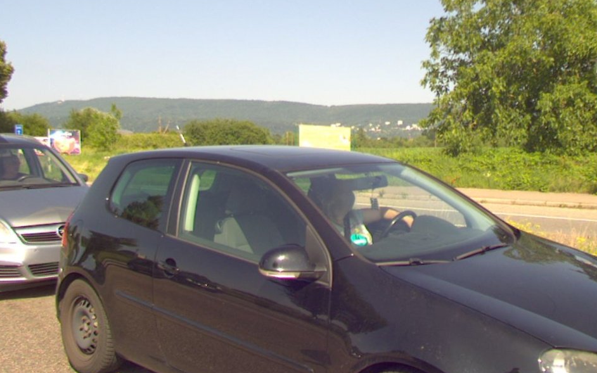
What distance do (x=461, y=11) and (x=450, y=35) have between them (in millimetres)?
2362

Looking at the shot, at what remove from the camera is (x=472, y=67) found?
34268 millimetres

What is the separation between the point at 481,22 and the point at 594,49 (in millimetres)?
6648

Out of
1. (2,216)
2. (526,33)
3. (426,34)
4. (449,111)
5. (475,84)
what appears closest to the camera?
(2,216)

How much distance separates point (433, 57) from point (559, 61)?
20.1ft

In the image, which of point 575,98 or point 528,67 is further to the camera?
point 528,67

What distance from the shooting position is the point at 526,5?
28270mm

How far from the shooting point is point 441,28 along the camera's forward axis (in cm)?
3063

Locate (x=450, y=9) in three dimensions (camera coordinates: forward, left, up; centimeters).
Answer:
(3170, -789, 888)

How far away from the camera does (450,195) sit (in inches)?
153

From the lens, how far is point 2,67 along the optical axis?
66963mm

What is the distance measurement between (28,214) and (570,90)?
76.4ft

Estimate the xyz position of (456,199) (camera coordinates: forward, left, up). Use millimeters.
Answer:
(3946, -999, -80)

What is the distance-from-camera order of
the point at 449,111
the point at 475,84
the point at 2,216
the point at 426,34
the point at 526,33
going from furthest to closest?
the point at 426,34 → the point at 449,111 → the point at 475,84 → the point at 526,33 → the point at 2,216

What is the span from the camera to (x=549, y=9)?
26408 mm

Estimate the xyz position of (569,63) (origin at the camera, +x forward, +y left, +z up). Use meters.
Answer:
(27.16, -12.08, 5.31)

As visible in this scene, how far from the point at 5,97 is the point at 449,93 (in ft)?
179

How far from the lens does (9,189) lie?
6662 mm

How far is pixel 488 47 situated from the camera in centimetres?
2881

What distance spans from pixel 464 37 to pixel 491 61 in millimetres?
2737

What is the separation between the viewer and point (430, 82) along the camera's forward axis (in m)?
31.3

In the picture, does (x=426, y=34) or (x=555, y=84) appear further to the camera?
(x=426, y=34)
